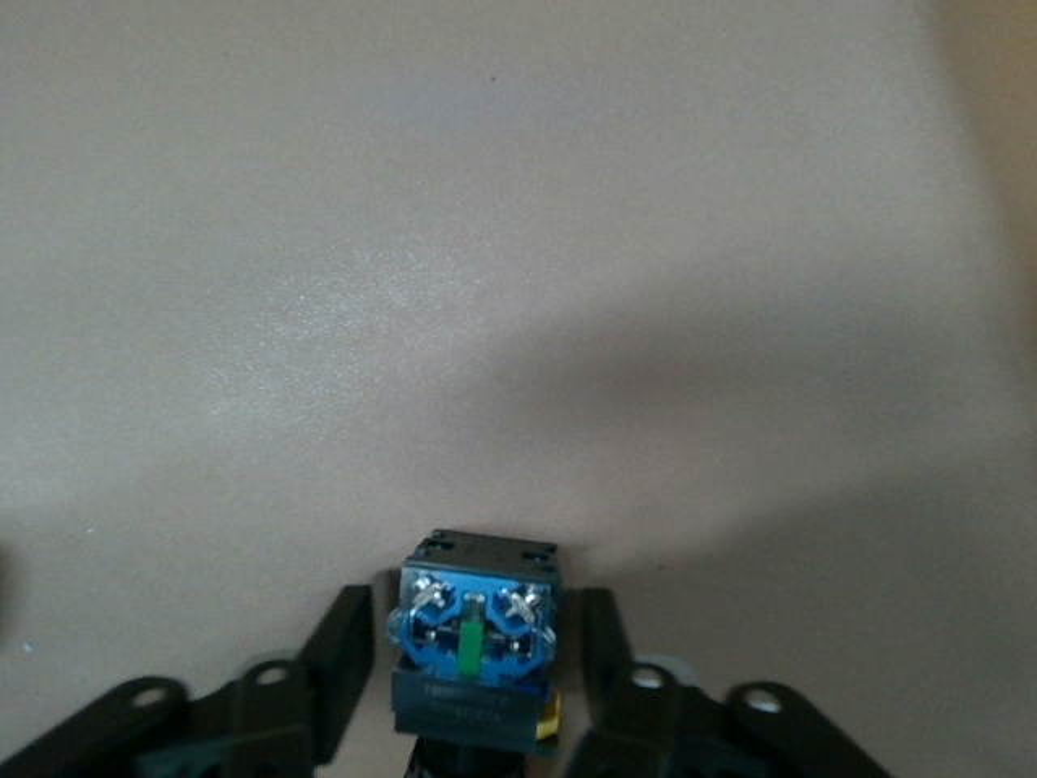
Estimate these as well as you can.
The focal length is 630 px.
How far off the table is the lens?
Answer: The camera is at 6.2 inches.
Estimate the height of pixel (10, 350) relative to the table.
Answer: Its height is 0.0 inches.
